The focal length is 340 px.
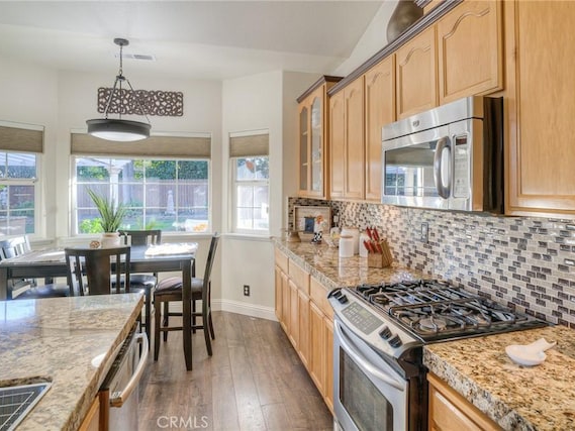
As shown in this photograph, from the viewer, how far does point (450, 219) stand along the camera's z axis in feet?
6.24

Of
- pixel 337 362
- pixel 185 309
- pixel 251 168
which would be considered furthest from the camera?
pixel 251 168

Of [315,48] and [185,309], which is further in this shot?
[315,48]

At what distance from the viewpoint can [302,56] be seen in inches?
137

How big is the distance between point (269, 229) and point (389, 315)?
8.76ft

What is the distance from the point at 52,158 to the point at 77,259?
2102 millimetres

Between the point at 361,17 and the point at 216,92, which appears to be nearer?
the point at 361,17

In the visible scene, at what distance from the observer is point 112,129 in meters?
2.71

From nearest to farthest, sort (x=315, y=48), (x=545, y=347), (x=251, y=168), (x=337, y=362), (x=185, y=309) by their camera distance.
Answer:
(x=545, y=347) → (x=337, y=362) → (x=185, y=309) → (x=315, y=48) → (x=251, y=168)

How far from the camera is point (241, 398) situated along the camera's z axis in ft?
7.73

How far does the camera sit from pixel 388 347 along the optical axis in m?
1.19

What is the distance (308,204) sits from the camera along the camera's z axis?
3.82 meters

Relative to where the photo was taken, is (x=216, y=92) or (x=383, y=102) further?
(x=216, y=92)

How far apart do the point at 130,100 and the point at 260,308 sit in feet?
9.52

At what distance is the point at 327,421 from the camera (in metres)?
2.12

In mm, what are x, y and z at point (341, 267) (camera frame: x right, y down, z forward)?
(358, 352, 2261)

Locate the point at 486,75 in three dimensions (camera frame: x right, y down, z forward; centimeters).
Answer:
(76, -54, 130)

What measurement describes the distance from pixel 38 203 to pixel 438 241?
417cm

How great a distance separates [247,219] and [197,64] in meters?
1.84

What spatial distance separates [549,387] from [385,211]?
1.81m

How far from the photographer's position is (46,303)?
4.81 ft

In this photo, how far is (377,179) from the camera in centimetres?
215

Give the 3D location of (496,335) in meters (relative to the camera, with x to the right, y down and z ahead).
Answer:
(0.74, 0.43, 1.20)
